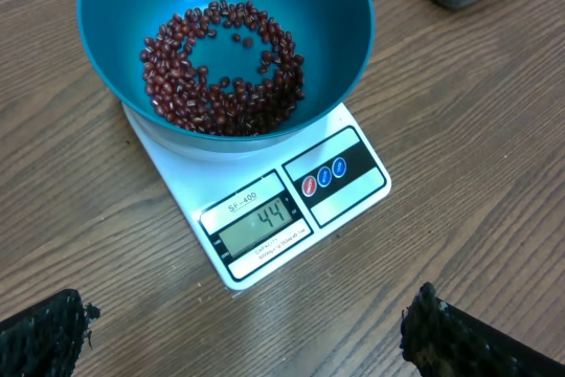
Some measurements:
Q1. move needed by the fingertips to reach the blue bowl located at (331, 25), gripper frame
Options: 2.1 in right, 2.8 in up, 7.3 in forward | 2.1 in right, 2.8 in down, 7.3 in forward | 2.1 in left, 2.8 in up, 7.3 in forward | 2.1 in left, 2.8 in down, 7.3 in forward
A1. 2.1 in right, 2.8 in up, 7.3 in forward

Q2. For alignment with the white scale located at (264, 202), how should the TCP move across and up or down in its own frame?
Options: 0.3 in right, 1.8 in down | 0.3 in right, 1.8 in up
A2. 0.3 in right, 1.8 in down

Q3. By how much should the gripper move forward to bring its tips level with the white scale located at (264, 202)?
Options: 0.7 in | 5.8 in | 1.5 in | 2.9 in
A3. 5.8 in

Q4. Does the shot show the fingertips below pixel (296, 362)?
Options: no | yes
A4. no

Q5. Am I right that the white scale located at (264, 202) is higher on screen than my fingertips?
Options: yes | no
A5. yes

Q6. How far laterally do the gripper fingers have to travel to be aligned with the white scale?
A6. 0.3 in right

